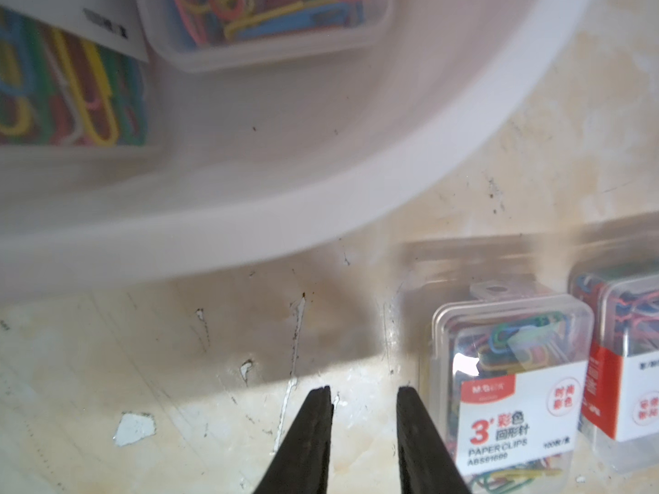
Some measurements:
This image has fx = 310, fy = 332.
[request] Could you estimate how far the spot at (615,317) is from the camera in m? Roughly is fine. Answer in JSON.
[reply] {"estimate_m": 0.09}
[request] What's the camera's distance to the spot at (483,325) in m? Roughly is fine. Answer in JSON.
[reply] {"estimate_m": 0.09}
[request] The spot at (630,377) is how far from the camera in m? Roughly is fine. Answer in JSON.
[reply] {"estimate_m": 0.09}
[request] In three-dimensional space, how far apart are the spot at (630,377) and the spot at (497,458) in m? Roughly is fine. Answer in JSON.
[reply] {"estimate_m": 0.05}
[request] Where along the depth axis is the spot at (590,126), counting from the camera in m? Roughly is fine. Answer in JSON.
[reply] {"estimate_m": 0.10}
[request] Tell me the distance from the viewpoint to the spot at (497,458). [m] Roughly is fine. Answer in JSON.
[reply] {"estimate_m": 0.10}
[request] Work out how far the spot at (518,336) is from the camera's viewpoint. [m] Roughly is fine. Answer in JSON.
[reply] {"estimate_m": 0.09}
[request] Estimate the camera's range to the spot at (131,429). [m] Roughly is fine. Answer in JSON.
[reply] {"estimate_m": 0.11}
